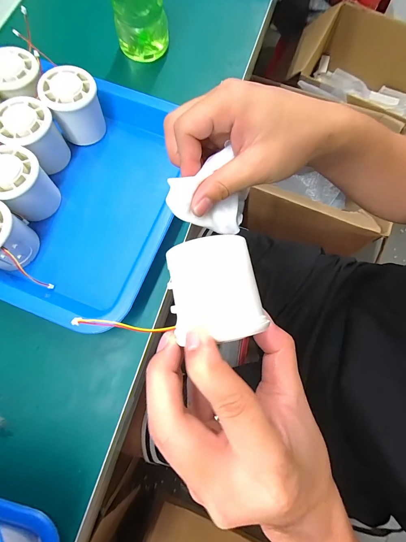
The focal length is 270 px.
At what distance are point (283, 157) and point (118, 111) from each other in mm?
234

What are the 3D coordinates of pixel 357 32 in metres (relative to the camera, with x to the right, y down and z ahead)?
(0.508, -0.785, 0.897)

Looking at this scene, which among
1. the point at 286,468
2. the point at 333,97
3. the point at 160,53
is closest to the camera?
the point at 286,468

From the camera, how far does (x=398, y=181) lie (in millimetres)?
251

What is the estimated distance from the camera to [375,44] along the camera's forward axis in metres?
0.902

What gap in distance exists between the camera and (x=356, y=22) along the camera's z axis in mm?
885

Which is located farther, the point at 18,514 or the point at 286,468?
the point at 18,514

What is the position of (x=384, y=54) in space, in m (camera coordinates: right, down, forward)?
(0.607, -0.722, 0.908)

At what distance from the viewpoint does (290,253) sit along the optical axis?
47.7 cm

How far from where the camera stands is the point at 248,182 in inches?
7.91

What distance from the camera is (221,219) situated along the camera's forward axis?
226 millimetres

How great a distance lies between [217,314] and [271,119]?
136 millimetres

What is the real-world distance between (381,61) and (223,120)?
1.132m

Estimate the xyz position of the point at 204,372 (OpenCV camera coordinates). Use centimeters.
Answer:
(0.1, 4.7, 12.5)

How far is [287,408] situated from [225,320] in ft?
0.211

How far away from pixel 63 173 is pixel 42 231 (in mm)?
78

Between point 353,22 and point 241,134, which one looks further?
point 353,22

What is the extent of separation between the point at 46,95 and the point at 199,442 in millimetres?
337

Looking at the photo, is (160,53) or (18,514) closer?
(18,514)

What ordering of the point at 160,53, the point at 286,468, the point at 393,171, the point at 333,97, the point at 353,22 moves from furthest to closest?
the point at 353,22 → the point at 333,97 → the point at 160,53 → the point at 393,171 → the point at 286,468

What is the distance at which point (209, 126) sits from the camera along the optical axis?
186 millimetres

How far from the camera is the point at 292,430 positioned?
0.147m

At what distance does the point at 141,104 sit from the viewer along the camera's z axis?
0.311 metres
